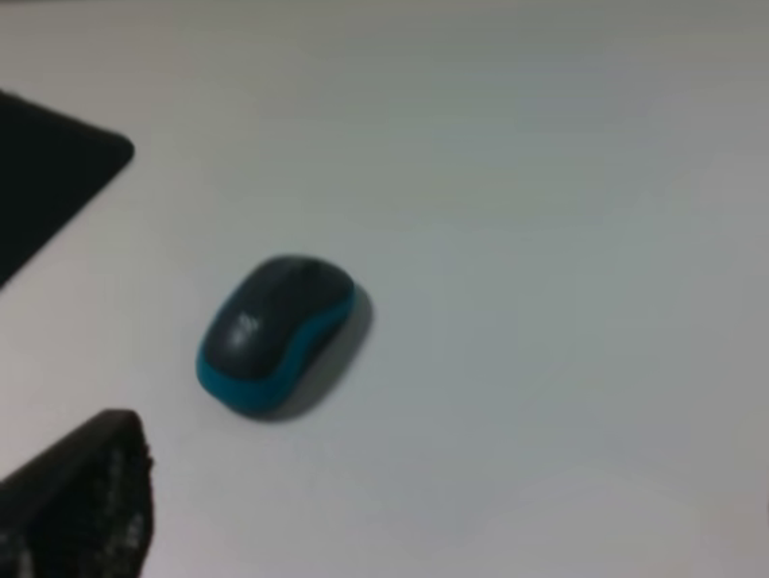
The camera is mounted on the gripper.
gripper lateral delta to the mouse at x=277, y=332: 8 centimetres left
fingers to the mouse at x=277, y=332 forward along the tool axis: 26 centimetres
